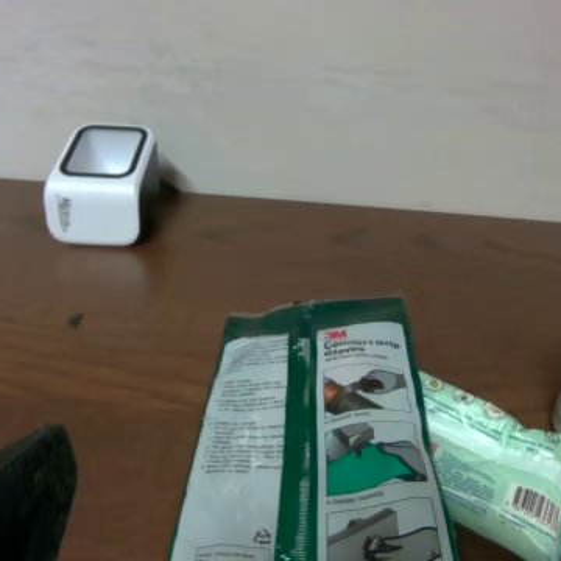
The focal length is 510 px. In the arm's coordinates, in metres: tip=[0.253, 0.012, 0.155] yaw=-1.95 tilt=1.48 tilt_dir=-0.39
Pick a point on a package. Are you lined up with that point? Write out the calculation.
Package: at (312, 490)
Going straight down, the gripper lands: below the picture
Offset right in the picture ≈ 0.003 m
Offset up in the picture ≈ 0.102 m
Picture right, in the arm's axes = (cos(yaw), sin(yaw)) = (cos(-1.95), sin(-1.95)) = (-0.370, -0.929)
Picture up, in the arm's axes = (-sin(yaw), cos(yaw)) = (0.929, -0.370)
Move = offset right × picture right + offset up × picture up = 0.003 × (-0.370, -0.929) + 0.102 × (0.929, -0.370) = (0.094, -0.041) m
Target = tip + move = (0.253, 0.012) + (0.094, -0.041) = (0.347, -0.029) m
Length of the move = √(0.094² + (-0.041)²) = 0.103 m
Lined up (within 0.02 m)? 0.103 ≥ 0.02, so no
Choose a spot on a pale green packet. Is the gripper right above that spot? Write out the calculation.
Pale green packet: at (516, 497)
Going straight down, the gripper lands: below the picture
Offset right in the picture ≈ 0.106 m
Offset up in the picture ≈ 0.101 m
Picture right, in the arm's axes = (cos(yaw), sin(yaw)) = (cos(-1.95), sin(-1.95)) = (-0.370, -0.929)
Picture up, in the arm's axes = (-sin(yaw), cos(yaw)) = (0.929, -0.370)
Move = offset right × picture right + offset up × picture up = 0.106 × (-0.370, -0.929) + 0.101 × (0.929, -0.370) = (0.055, -0.136) m
Target = tip + move = (0.253, 0.012) + (0.055, -0.136) = (0.308, -0.124) m
Length of the move = √(0.055² + (-0.136)²) = 0.147 m
Lined up (within 0.02 m)? 0.147 ≥ 0.02, so no
